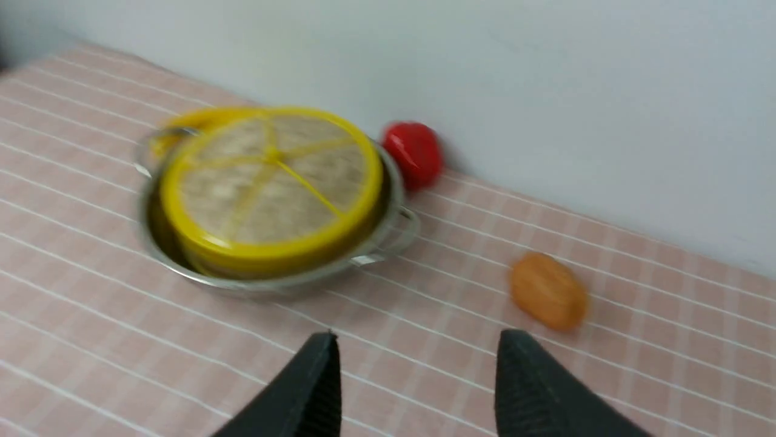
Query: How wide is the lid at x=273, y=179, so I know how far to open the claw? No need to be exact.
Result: Somewhere near 23 centimeters.
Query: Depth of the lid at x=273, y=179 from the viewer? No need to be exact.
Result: I'd estimate 56 centimeters.
